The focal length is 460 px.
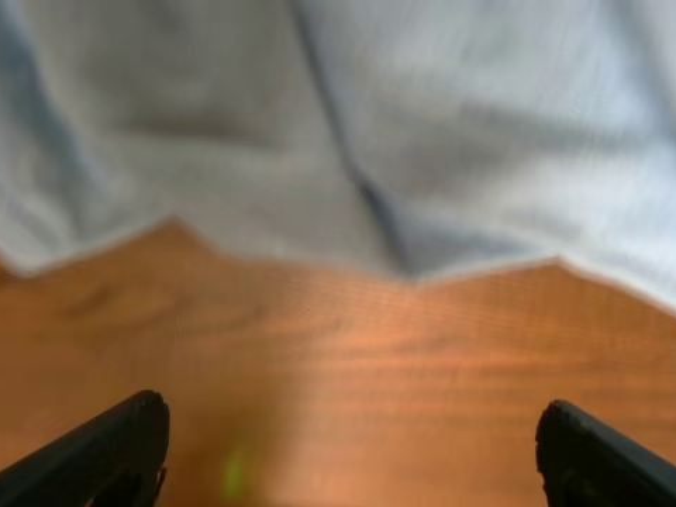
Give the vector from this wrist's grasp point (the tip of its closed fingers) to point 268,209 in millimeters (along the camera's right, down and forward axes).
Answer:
(-26, -48, 56)

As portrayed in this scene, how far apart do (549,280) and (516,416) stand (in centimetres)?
8.7

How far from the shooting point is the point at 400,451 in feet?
0.81

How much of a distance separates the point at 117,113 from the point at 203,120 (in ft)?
0.08

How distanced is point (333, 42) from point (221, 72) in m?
0.03

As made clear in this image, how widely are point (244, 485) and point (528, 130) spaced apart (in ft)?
0.82

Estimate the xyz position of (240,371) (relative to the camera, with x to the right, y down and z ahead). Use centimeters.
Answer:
(-4.5, 5.4, 21.4)

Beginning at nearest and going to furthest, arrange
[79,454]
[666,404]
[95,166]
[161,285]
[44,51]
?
1. [79,454]
2. [44,51]
3. [95,166]
4. [161,285]
5. [666,404]

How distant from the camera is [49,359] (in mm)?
215

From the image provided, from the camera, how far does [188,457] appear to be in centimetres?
25.7

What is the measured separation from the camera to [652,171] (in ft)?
0.48

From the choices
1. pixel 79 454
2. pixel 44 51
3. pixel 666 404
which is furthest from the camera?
pixel 666 404

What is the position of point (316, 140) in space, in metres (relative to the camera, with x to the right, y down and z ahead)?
(-0.007, -0.036, 0.145)

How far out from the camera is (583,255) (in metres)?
0.17

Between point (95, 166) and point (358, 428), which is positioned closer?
point (95, 166)

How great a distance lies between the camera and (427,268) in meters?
0.17

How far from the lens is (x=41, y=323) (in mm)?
201

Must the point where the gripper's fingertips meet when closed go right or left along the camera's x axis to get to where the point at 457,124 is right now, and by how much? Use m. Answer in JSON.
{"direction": "right", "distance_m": 0.034}

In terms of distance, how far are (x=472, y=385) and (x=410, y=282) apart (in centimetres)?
7.1

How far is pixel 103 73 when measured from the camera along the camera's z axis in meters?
0.13

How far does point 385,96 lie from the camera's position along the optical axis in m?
0.14

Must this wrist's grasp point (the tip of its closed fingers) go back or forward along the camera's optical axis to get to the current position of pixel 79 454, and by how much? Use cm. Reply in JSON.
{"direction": "back", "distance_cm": 2.7}

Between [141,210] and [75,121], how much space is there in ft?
0.11

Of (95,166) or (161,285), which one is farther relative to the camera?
(161,285)

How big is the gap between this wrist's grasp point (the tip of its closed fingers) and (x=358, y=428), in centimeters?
15.2

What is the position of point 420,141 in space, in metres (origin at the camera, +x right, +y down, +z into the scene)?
(0.026, -0.036, 0.144)

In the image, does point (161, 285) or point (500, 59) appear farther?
point (161, 285)
